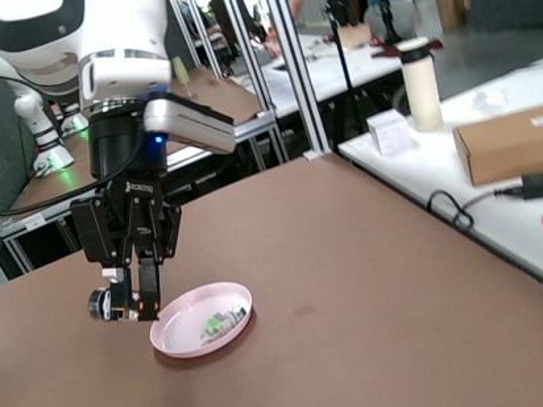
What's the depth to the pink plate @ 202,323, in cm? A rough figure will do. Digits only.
84

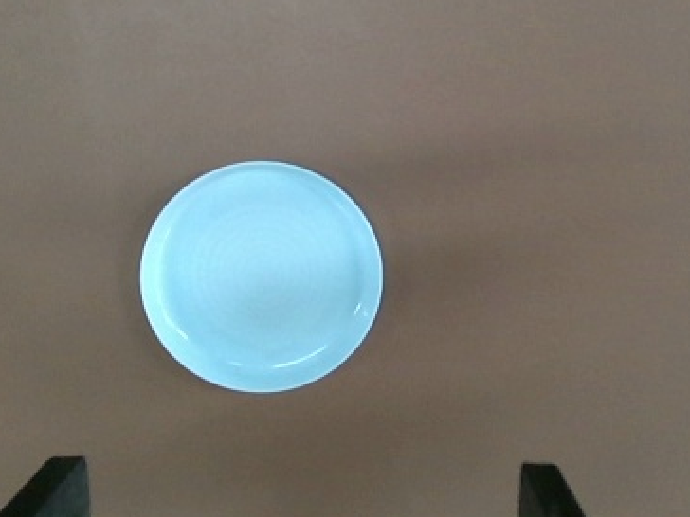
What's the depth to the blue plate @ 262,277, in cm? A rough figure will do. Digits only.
58

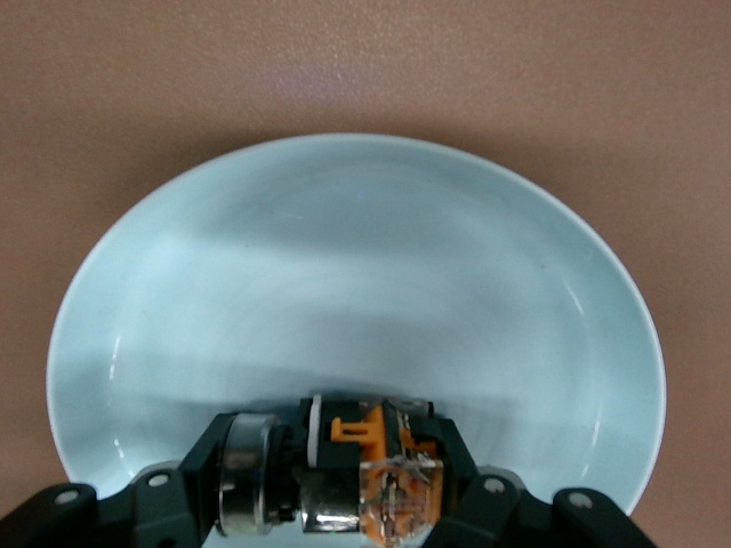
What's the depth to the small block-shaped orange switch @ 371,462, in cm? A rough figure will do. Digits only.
12

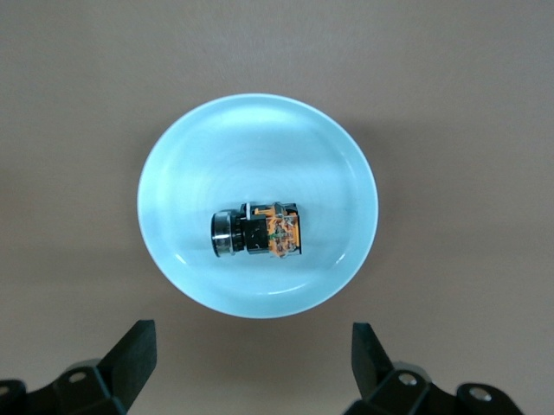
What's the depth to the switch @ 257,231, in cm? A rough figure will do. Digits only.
25

